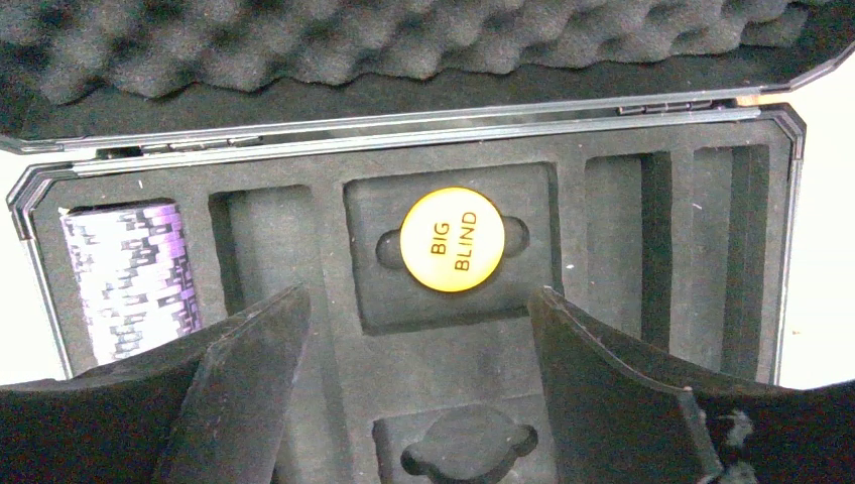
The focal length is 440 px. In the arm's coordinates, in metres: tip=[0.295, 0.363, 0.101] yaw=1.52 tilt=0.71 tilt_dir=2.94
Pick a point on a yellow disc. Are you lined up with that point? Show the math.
Yellow disc: pixel (453, 227)
Going straight down, the gripper lands at: (409, 261)
Offset right in the image ≈ 0.020 m
Offset up in the image ≈ 0.015 m
Image right, in the arm's axes = (cos(yaw), sin(yaw)) = (cos(1.52), sin(1.52)) = (0.051, 0.999)
Image up, in the arm's axes = (-sin(yaw), cos(yaw)) = (-0.999, 0.051)
Move = offset right * image right + offset up * image up = 0.020 * (0.051, 0.999) + 0.015 * (-0.999, 0.051) = (-0.014, 0.021) m
Goal = tip + move = (0.295, 0.363) + (-0.014, 0.021) = (0.281, 0.384) m
Distance to move = sqrt((-0.014)^2 + 0.021^2) = 0.025 m
Lined up (within 0.02 m)? 0.025 >= 0.02, so no
